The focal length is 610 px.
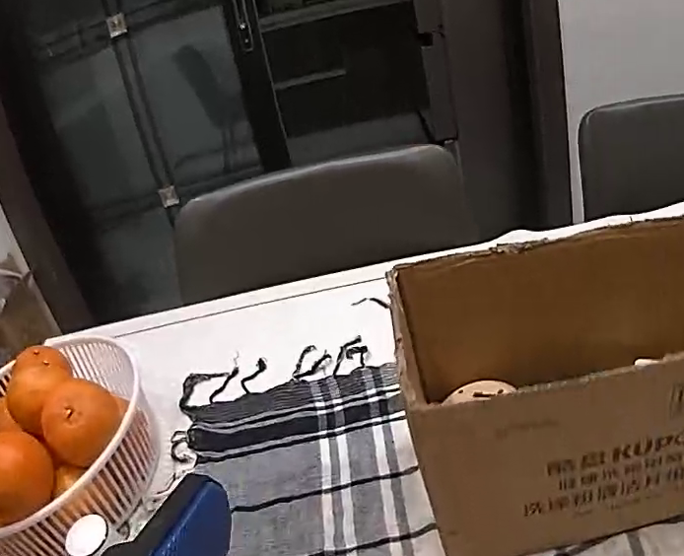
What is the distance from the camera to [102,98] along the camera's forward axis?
152.0cm

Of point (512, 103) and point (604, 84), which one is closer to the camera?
point (604, 84)

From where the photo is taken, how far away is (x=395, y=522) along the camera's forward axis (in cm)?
40.5

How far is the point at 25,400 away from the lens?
1.501 feet

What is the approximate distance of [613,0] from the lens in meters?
1.271

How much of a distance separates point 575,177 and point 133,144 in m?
1.209

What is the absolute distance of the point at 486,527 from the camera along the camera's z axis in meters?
0.326

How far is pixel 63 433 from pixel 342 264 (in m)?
0.404

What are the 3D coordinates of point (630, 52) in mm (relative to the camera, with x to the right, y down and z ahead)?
(703, -588, 1338)

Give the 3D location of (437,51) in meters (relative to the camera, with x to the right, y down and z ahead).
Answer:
(0.246, -0.639, 1.612)

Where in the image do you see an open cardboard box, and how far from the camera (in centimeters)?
[608,429], 28.3 centimeters

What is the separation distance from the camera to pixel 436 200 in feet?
2.323

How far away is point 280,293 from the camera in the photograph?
0.715m

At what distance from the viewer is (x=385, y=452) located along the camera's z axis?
1.525 feet

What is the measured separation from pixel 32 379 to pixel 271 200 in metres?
0.366

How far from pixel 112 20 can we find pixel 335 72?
204.1 cm

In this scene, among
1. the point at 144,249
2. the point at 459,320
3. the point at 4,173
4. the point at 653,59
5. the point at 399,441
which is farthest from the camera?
the point at 144,249

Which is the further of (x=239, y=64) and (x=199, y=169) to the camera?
(x=199, y=169)
